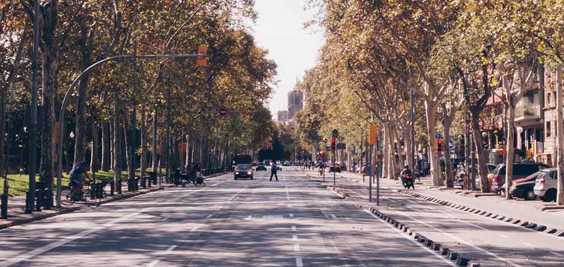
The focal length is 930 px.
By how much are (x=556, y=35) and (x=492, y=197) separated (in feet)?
67.6

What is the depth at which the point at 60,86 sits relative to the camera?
175ft

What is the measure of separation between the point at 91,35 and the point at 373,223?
75.0 ft

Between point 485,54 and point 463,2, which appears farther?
point 485,54

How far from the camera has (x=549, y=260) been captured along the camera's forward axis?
17.7m

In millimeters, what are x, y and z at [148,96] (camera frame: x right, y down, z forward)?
(-8491, -2372, 59104)

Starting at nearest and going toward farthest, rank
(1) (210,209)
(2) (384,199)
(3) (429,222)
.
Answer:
(3) (429,222), (1) (210,209), (2) (384,199)

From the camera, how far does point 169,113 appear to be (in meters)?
67.2

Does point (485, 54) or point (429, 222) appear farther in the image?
point (485, 54)

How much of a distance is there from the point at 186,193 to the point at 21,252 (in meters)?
33.4

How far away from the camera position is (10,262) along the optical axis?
1702 centimetres

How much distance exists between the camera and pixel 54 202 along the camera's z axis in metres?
40.4

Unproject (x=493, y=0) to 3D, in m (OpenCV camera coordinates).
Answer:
(6.70, -4.21, 29.40)

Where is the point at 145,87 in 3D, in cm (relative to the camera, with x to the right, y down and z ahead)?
(-865, -289, 5869)

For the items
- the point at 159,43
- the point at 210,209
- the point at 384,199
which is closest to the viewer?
the point at 210,209

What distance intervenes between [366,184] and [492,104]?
1281 centimetres

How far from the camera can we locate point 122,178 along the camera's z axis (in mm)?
75667

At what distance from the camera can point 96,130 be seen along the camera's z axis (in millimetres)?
75250

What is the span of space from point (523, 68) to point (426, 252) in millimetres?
26001

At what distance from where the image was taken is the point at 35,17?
3243 cm

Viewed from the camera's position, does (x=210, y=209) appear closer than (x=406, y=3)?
Yes

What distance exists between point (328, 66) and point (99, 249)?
4564cm

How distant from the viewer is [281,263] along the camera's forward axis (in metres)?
16.4
